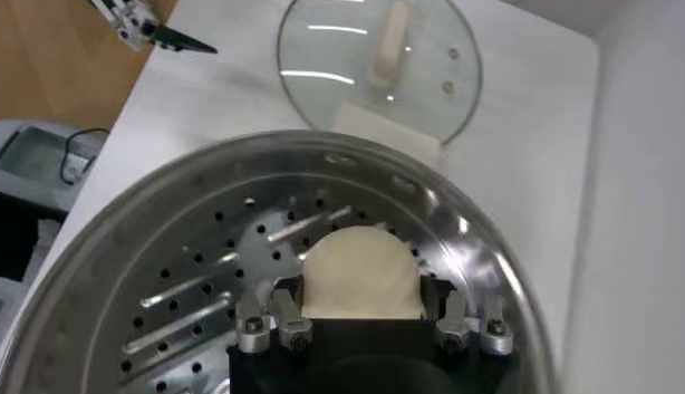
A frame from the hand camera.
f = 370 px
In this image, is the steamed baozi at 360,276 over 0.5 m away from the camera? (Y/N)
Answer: N
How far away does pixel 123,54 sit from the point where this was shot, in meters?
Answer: around 1.212 m
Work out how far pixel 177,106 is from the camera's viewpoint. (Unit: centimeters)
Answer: around 44.8 cm
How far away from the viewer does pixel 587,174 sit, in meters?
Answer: around 0.510 m
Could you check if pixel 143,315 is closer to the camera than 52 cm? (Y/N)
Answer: Y
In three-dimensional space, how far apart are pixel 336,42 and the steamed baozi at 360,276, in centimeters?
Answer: around 37.4 cm
